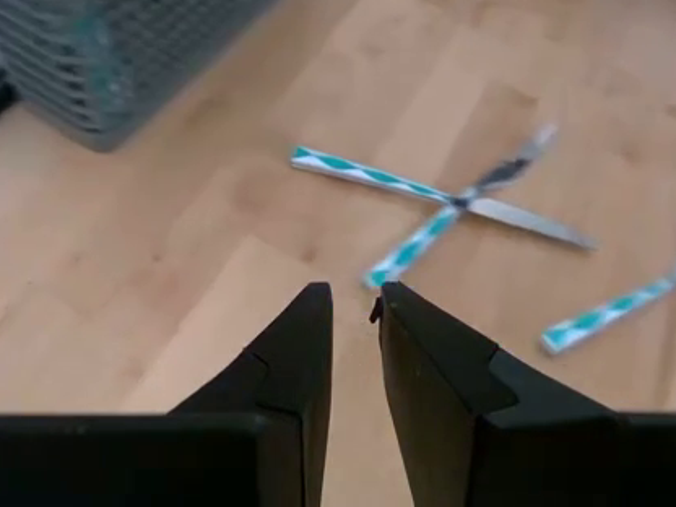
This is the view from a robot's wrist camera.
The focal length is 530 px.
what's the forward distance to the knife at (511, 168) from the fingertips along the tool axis 309mm
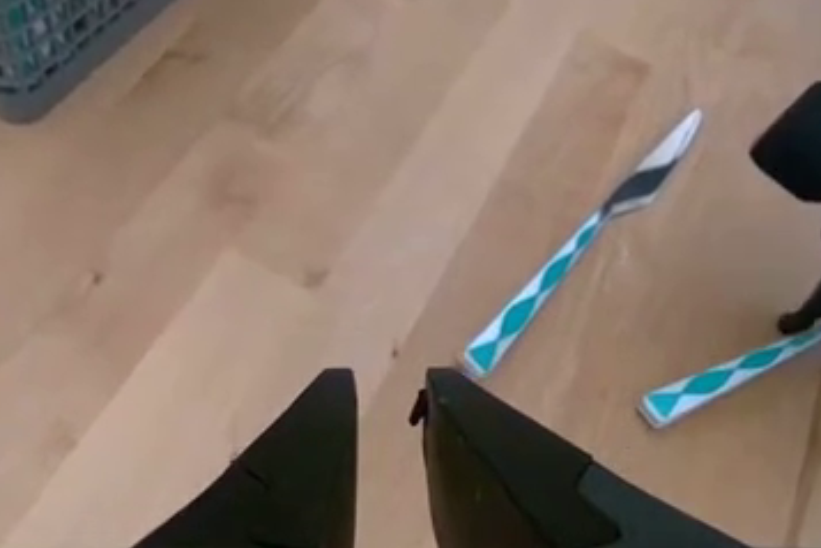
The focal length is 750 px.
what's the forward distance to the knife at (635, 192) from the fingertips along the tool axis 299mm
